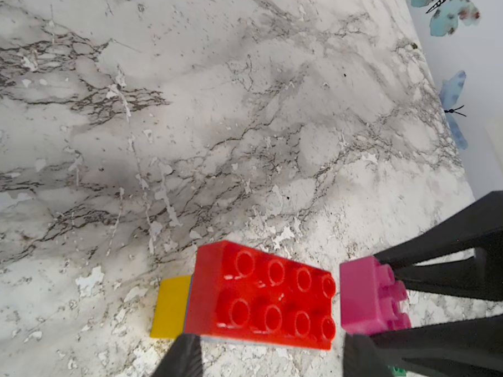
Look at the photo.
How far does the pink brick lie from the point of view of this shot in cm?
16.1 centimetres

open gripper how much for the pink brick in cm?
3.0 centimetres

